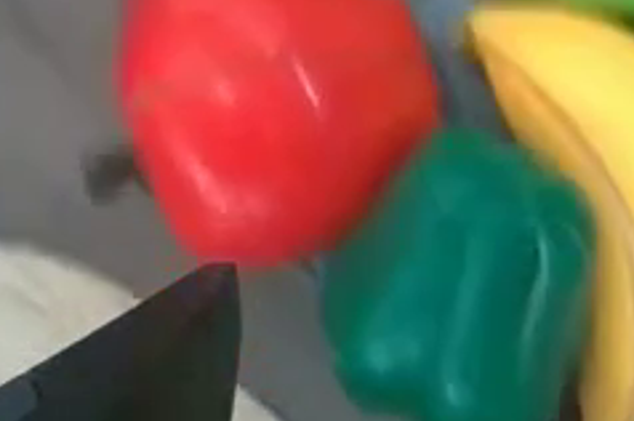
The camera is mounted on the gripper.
Query: Would it be wrong to deny that the red pepper at (267, 102) is to the right of the dark green pepper at (459, 291), from the camera's perspective?
Result: no
Query: I want a half-size crop that excludes the dark green pepper at (459, 291). Which half do I discard, left or right?
Result: right
